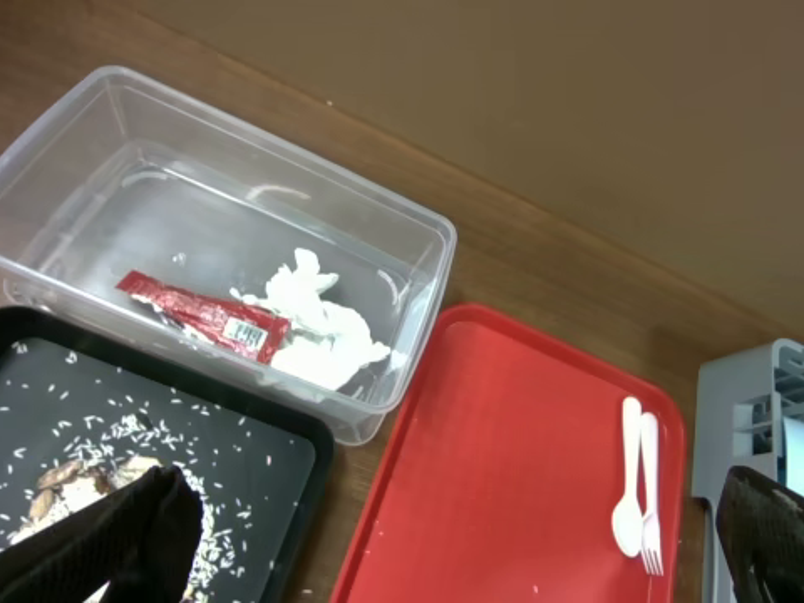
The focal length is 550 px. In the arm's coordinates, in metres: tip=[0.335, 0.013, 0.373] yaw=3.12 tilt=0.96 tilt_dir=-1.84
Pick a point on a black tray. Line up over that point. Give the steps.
Black tray: at (267, 466)
Going straight down, the gripper lands at: (291, 552)
Error right in the image ≈ -0.026 m
Error up in the image ≈ 0.063 m
Image right, in the arm's axes = (cos(yaw), sin(yaw)) = (cos(3.12), sin(3.12)) = (-1.000, 0.022)
Image up, in the arm's axes = (-sin(yaw), cos(yaw)) = (-0.022, -1.000)
Move = error right × image right + error up × image up = -0.026 × (-1.000, 0.022) + 0.063 × (-0.022, -1.000) = (0.025, -0.064) m
New position = tip + move = (0.335, 0.013) + (0.025, -0.064) = (0.360, -0.051) m
Distance to move = √(0.025² + (-0.064)²) = 0.069 m
Lined up already (within 0.02 m)? 0.069 ≥ 0.02, so no
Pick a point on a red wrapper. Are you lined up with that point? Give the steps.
Red wrapper: at (237, 325)
Going straight down, the gripper lands at: (291, 552)
Error right in the image ≈ -0.068 m
Error up in the image ≈ 0.168 m
Image right, in the arm's axes = (cos(yaw), sin(yaw)) = (cos(3.12), sin(3.12)) = (-1.000, 0.022)
Image up, in the arm's axes = (-sin(yaw), cos(yaw)) = (-0.022, -1.000)
Move = error right × image right + error up × image up = -0.068 × (-1.000, 0.022) + 0.168 × (-0.022, -1.000) = (0.064, -0.169) m
New position = tip + move = (0.335, 0.013) + (0.064, -0.169) = (0.399, -0.156) m
Distance to move = √(0.064² + (-0.169)²) = 0.181 m
Lined up (within 0.02 m)? 0.181 ≥ 0.02, so no
